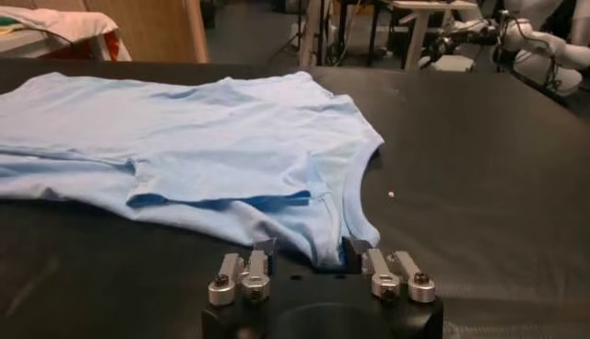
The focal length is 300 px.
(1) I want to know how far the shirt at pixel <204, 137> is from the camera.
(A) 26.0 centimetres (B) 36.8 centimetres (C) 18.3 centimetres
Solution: B
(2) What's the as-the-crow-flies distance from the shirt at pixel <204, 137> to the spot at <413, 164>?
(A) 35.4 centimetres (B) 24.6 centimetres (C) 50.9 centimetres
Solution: B
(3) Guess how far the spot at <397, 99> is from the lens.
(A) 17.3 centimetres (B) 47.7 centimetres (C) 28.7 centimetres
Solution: B
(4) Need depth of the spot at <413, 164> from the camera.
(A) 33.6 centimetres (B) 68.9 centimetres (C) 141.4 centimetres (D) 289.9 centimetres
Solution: A
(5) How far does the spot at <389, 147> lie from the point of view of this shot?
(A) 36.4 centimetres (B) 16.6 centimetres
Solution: A
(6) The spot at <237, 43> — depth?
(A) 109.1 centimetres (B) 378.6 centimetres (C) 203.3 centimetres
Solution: B
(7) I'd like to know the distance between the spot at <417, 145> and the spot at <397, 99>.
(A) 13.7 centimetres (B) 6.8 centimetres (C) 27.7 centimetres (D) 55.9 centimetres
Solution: A
